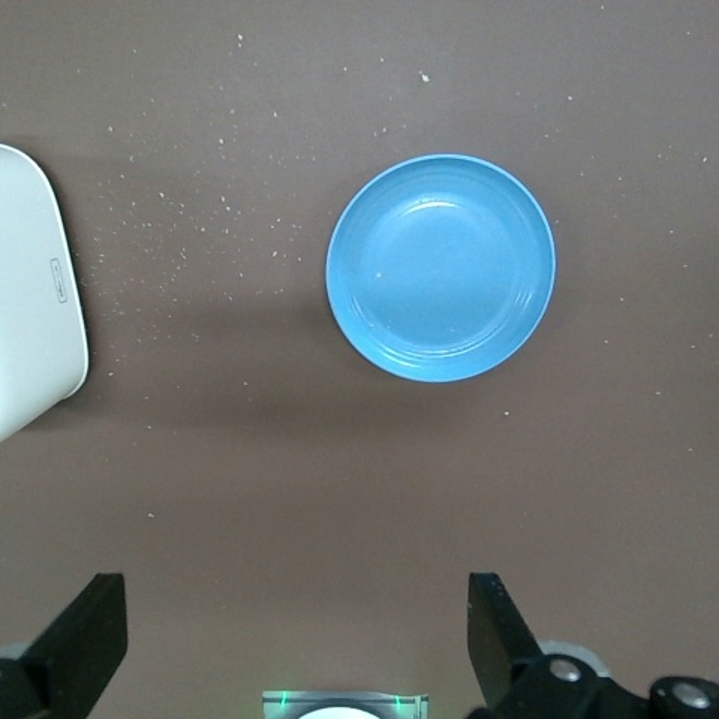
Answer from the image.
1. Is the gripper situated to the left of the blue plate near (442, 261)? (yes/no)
Yes.
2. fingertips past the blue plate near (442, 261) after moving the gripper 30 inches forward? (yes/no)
Yes.
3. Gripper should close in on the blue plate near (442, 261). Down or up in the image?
Up.
